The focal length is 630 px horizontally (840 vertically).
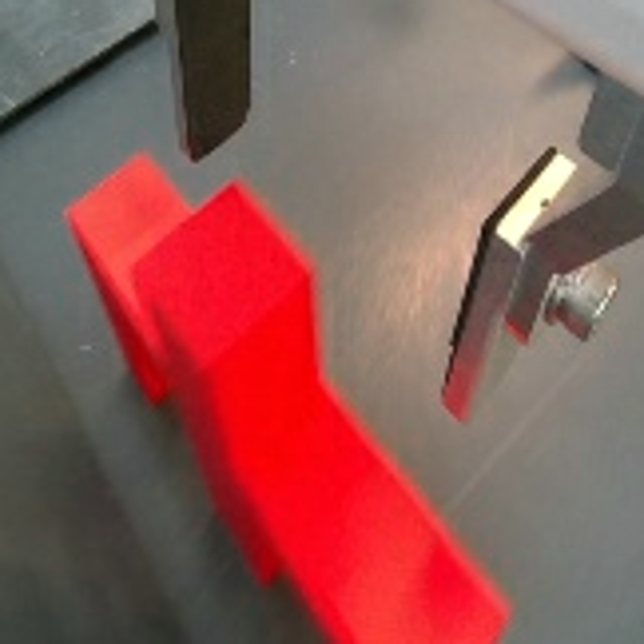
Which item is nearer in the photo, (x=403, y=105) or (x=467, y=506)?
(x=467, y=506)

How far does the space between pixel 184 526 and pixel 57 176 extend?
16.3 centimetres

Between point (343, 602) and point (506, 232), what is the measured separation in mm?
70

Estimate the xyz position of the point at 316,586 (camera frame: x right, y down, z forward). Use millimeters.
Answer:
(-1, 45, 140)

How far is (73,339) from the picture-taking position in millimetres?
260

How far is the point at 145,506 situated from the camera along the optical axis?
0.732 feet

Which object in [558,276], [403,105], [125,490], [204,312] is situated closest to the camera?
[558,276]

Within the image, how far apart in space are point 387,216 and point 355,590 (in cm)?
16.7

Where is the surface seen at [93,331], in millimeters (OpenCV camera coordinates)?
(-98, 3, 262)

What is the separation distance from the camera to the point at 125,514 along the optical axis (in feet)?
0.717

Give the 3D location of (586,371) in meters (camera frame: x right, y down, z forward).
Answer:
(0.101, 0.015, 0.242)

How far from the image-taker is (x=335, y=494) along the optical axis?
0.150 meters

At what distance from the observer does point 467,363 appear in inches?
5.34

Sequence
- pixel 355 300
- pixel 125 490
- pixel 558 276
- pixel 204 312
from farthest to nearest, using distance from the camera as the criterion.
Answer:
pixel 355 300, pixel 125 490, pixel 204 312, pixel 558 276

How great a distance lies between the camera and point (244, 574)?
210 millimetres

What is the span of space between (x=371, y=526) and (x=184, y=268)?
62 millimetres

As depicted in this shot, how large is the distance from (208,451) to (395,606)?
63 millimetres

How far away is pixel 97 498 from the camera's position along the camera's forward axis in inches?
8.29

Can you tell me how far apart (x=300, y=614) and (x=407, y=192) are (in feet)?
0.499

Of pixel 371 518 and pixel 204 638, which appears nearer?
pixel 371 518

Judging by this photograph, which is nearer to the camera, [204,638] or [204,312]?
[204,312]

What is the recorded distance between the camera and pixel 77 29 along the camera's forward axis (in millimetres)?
334

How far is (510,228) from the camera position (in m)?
0.111
